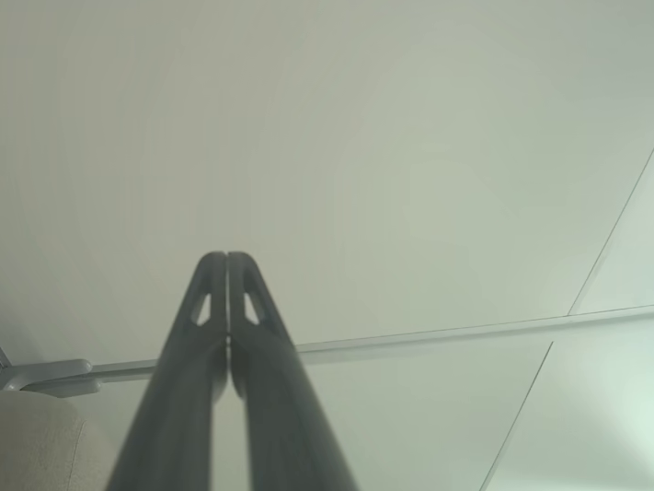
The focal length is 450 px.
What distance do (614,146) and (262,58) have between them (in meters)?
0.581

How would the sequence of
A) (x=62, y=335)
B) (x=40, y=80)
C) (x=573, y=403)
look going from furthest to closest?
(x=573, y=403) > (x=62, y=335) > (x=40, y=80)

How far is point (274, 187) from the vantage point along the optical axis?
2.267 ft

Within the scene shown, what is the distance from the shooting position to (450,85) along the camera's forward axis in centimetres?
65.2

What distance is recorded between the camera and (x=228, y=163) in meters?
0.644

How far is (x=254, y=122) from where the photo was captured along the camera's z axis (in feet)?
2.013

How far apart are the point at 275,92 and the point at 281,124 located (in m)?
0.048

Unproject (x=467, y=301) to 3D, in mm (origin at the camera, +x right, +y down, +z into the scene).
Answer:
(274, 111, 967)

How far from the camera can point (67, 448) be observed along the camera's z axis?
54.2cm

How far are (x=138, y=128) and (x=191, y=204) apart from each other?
0.147 meters

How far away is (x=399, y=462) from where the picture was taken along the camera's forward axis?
4.266 feet

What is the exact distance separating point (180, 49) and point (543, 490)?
1583 mm

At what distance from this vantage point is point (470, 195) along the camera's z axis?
79.0 centimetres

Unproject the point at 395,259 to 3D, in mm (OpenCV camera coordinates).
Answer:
(119, 24, 847)

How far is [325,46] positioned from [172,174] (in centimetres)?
27.4

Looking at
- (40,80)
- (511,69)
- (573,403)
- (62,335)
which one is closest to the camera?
(40,80)

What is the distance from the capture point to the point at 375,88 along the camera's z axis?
0.628m

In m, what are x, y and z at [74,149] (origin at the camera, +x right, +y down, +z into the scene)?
(-0.347, -0.134, 0.569)

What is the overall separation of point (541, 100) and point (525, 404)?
0.773m

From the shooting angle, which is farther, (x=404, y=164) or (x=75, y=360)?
(x=75, y=360)

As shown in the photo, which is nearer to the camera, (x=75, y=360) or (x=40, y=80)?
(x=40, y=80)

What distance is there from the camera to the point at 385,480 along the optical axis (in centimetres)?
135.3

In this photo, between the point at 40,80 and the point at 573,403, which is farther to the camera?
the point at 573,403
